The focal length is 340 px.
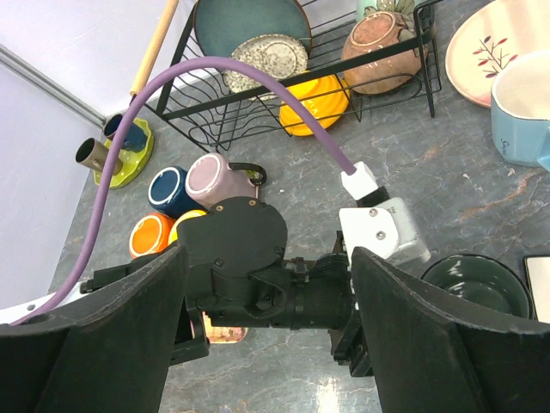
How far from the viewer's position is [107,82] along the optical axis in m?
0.890

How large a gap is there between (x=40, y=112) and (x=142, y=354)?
3.346 feet

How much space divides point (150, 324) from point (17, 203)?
91.3 centimetres

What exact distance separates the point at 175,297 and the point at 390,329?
0.258 feet

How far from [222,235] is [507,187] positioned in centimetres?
36.4

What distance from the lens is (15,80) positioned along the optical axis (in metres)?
0.840

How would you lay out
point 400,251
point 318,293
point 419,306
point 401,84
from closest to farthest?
point 419,306 → point 400,251 → point 318,293 → point 401,84

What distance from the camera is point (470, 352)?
6.1cm

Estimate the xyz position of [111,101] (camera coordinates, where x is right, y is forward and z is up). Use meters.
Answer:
(-0.467, 0.958, 0.302)

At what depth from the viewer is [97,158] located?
2.435 ft

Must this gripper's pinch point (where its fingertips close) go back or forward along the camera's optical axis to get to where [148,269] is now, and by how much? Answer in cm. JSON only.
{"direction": "back", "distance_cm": 3.6}

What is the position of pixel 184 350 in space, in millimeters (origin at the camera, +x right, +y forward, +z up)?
(-63, 236, -101)

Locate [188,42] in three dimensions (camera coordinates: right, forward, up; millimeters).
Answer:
(-182, 714, 352)

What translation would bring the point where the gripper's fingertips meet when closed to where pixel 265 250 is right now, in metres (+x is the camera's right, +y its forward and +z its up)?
(-0.003, 0.054, -0.006)

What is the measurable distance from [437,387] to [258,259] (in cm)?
13.4

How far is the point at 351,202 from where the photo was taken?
48.5cm

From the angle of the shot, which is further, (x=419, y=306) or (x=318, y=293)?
(x=318, y=293)

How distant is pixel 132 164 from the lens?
778 mm

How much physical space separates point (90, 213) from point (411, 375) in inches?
34.42

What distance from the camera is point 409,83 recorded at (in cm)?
51.4

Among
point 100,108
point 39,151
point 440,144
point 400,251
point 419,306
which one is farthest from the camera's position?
point 100,108

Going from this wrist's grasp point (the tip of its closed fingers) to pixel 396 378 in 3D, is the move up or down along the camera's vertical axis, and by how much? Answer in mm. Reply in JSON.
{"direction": "down", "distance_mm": 29}

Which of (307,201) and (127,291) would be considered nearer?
(127,291)

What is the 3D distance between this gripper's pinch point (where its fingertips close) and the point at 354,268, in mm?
37

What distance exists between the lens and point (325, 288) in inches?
10.26

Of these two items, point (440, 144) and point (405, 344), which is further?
point (440, 144)

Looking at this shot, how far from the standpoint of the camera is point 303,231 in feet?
1.656
